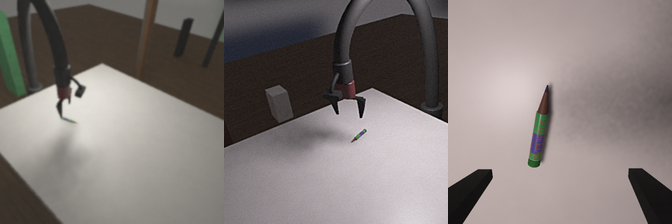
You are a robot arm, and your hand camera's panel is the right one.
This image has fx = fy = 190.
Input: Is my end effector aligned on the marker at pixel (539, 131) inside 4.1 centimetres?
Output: Yes.
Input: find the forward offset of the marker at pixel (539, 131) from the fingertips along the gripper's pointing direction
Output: 3.2 inches.
